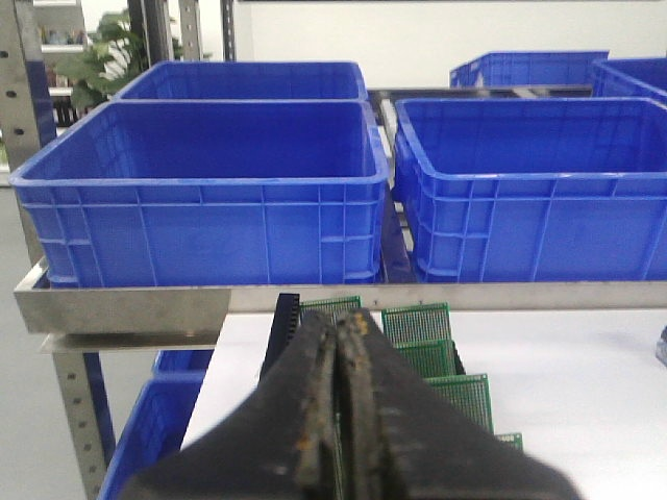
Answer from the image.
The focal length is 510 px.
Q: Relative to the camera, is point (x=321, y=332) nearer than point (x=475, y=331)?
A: Yes
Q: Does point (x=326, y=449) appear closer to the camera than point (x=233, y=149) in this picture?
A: Yes
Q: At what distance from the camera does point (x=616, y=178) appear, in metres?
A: 0.582
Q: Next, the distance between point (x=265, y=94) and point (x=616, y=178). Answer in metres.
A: 0.774
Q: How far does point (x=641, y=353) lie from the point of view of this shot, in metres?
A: 0.561
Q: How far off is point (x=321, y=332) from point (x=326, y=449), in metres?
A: 0.041
